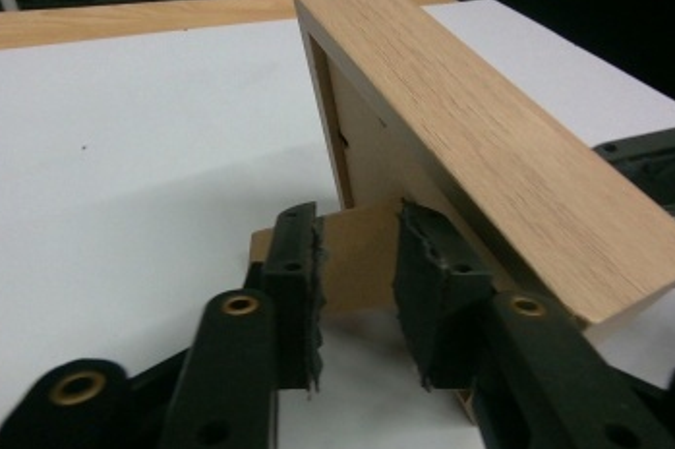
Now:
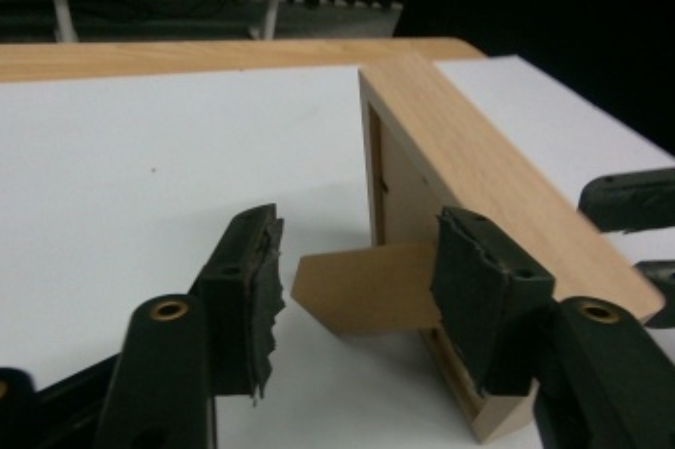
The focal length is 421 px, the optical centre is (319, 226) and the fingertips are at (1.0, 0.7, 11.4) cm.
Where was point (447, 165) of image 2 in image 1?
[406, 98]
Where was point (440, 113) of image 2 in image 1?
[394, 33]
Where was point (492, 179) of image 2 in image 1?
[464, 107]
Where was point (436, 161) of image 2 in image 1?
[392, 95]
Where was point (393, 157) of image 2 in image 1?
[346, 100]
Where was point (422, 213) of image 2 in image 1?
[386, 167]
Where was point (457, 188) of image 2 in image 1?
[420, 125]
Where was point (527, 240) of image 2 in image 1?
[516, 184]
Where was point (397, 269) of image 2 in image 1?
[366, 237]
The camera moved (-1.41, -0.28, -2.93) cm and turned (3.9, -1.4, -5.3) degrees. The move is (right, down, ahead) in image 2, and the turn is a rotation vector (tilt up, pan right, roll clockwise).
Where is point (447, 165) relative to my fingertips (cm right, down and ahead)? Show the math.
In image 1: (406, 98)
Lens distortion: small
Without the rotation = (406, 98) rotated by (-3.9, 1.4, 5.3) degrees = (425, 137)
Disparity in y = 137 - 165 = -28 px
Pixels from centre = 137 - 226 = -89 px
Depth = (focal length * move down - pixels from centre * move ahead) / disparity = (421 * (-0.28) - (-89) * (-2.93)) / (-28) = (-117.88 - 260.77) / (-28) = -378.65 / (-28) = 13.5 cm
Right of the camera = (x - centre x) * depth / focal length = (447 - 319) * 13.5 / 421 = 4.1 cm
Down from the camera = (y - centre y) * depth / focal length = (165 - 226) * 13.5 / 421 = -2.0 cm
Offset = (right, down, depth) - fingertips = (4.1, -2.0, 13.5) - (1.0, 0.7, 11.4) = (3.1, -2.7, 2.1) cm
Is that point where the fingertips would close? no
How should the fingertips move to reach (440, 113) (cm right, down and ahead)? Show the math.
In image 1: (394, 33)
Lens distortion: small
Without the rotation = (394, 33) rotated by (-3.9, 1.4, 5.3) degrees = (418, 74)
Disparity in y = 74 - 113 = -39 px
Pixels from centre = 74 - 226 = -152 px
Depth = (focal length * move down - pixels from centre * move ahead) / disparity = (421 * (-0.28) - (-152) * (-2.93)) / (-39) = (-117.88 - 445.36) / (-39) = -563.24 / (-39) = 14.4 cm
Right of the camera = (x - centre x) * depth / focal length = (440 - 319) * 14.4 / 421 = 4.1 cm
Down from the camera = (y - centre y) * depth / focal length = (113 - 226) * 14.4 / 421 = -3.9 cm
Offset = (right, down, depth) - fingertips = (4.1, -3.9, 14.4) - (1.0, 0.7, 11.4) = (3.1, -4.6, 3.0) cm
Is that point where the fingertips would close? no
